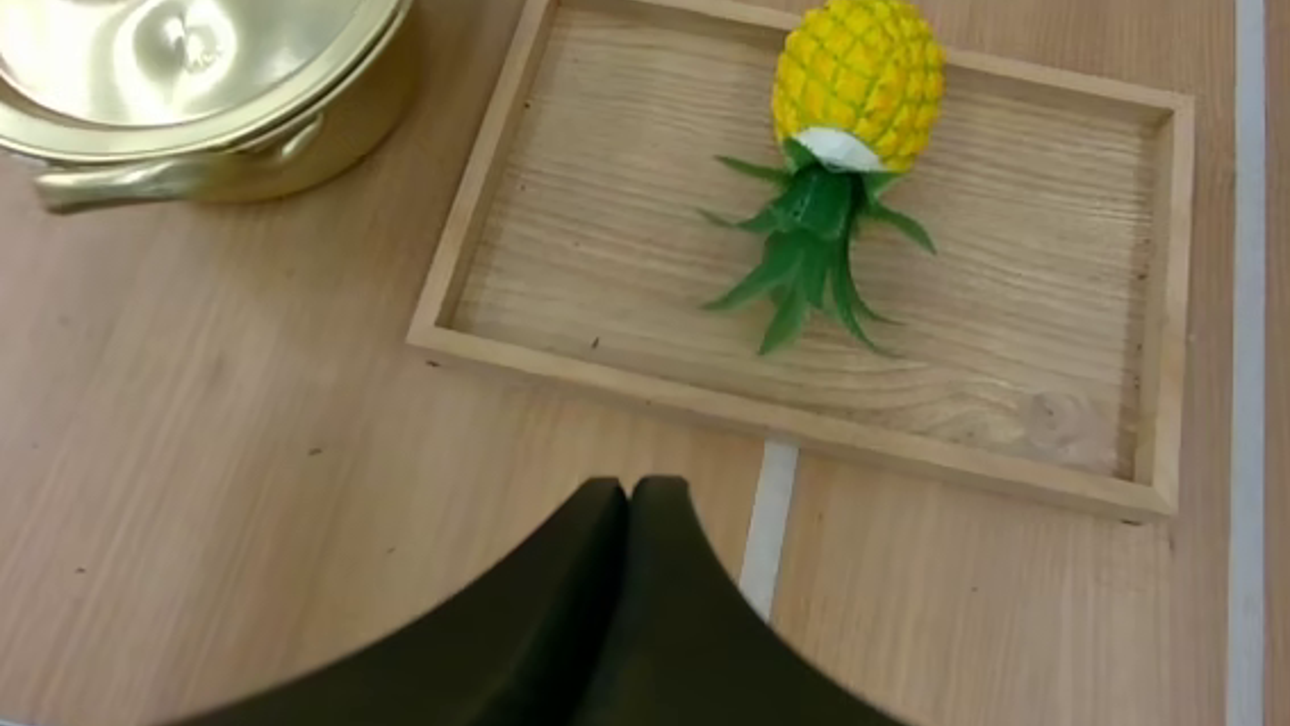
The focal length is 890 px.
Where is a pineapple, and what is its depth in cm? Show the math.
Position in the image: (861, 64)
Edge pixels: (815, 309), (833, 0)
Apparent size = √((833 - 815)² + (309 - 0)²) = 310 px
True size ≈ 10.8 cm
Distance = focal length × true size / apparent size = 890 × 10.8 / 310 = 31.0 cm
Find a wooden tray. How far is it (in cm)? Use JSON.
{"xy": [1034, 376], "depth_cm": 31.5}
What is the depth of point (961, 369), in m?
0.316
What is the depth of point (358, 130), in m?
0.323
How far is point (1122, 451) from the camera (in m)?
0.307
